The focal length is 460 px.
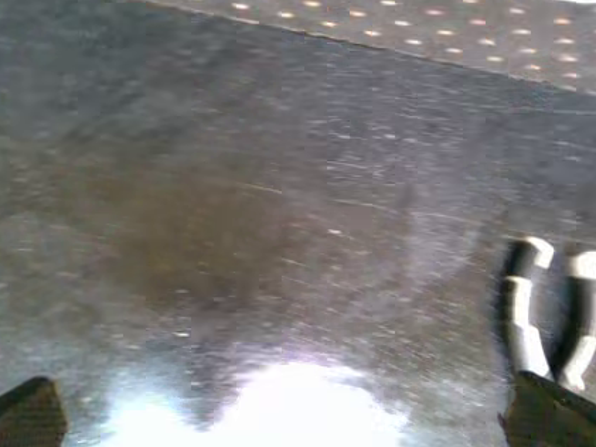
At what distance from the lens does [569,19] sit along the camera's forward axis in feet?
0.819

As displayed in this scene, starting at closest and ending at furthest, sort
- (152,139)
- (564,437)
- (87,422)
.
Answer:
(564,437) < (87,422) < (152,139)

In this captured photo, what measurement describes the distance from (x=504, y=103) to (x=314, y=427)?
22.8 centimetres

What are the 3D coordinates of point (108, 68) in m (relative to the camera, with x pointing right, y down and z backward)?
(-0.107, -0.087, -0.254)

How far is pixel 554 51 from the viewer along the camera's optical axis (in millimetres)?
274

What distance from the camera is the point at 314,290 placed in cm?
25.6

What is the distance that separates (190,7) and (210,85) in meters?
0.048

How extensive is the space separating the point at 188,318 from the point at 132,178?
0.082m

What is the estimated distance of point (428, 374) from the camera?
261mm

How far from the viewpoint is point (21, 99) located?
9.50 inches

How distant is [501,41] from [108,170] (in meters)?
0.234

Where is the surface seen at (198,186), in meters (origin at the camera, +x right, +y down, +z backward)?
(-0.055, -0.021, -0.253)

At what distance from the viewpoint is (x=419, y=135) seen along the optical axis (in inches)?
11.18

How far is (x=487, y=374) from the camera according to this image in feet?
0.879

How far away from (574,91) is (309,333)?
0.769 feet

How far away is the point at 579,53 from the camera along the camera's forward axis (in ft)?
0.897

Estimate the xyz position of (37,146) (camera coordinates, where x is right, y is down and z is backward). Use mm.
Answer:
(-140, -42, -239)

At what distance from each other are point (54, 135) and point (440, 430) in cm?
26.8

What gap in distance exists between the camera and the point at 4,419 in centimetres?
7.8

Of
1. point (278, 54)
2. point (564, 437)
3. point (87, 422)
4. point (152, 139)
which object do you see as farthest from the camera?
point (278, 54)

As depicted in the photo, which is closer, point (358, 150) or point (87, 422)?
point (87, 422)

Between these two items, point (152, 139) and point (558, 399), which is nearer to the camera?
point (558, 399)

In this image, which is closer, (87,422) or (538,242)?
(87,422)
